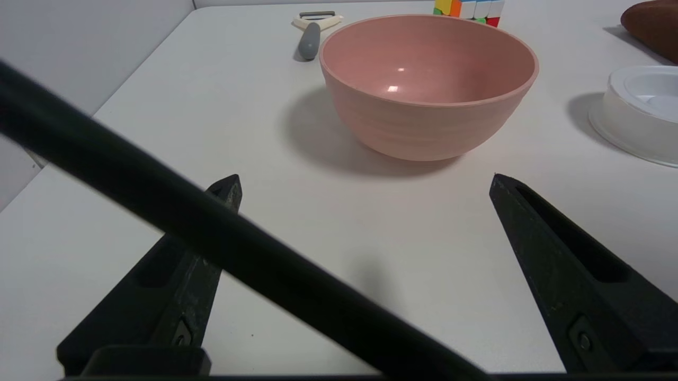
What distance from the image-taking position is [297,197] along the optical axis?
0.245 metres

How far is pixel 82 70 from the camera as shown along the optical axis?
325 mm

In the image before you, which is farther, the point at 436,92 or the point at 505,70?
the point at 436,92

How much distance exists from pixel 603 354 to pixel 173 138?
0.317 metres

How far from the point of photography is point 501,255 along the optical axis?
0.205 metres

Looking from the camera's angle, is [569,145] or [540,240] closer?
[540,240]

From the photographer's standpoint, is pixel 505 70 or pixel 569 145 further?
pixel 569 145

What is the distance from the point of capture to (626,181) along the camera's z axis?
0.805 feet

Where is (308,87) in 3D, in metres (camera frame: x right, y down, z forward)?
(-0.032, -0.111, 0.359)

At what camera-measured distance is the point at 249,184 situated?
25.6cm

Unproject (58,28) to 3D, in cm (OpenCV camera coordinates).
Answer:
(-24.6, -14.5, 29.7)

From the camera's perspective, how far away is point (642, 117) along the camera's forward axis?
9.87 inches

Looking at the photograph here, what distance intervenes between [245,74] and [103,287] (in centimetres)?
26.9

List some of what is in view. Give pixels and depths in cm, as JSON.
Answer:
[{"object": "pink bowl", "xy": [428, 87], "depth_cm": 31.0}]

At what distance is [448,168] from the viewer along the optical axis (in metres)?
0.262

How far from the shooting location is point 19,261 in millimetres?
213

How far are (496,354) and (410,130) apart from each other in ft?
0.421

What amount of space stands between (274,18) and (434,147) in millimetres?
409
